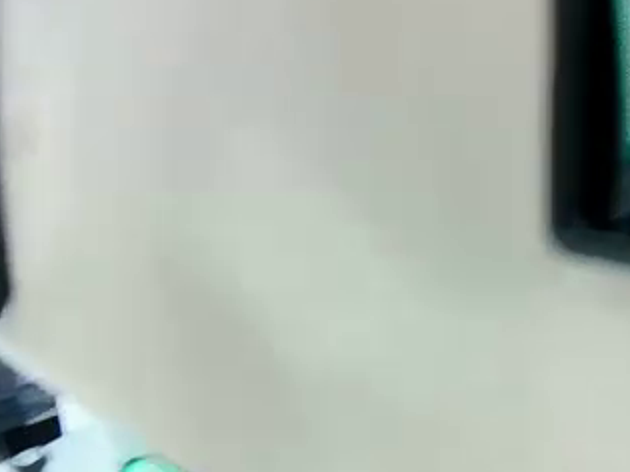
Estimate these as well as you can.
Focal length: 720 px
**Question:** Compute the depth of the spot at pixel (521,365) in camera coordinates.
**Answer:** 284 mm

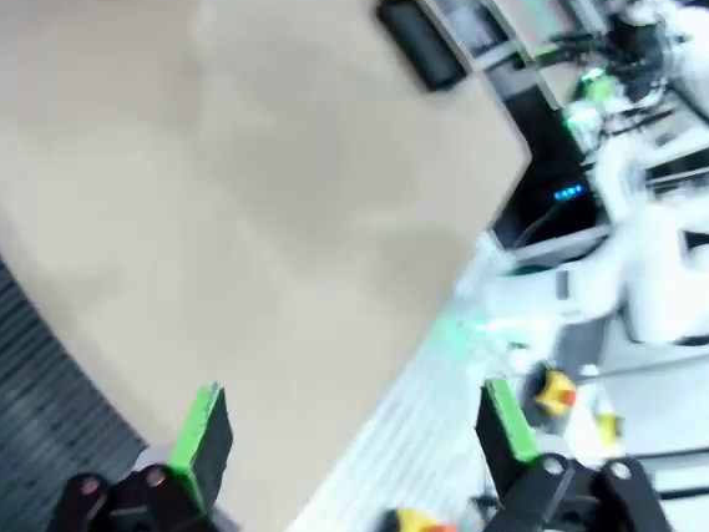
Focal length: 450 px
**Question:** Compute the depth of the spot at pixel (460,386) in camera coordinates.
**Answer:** 774 mm

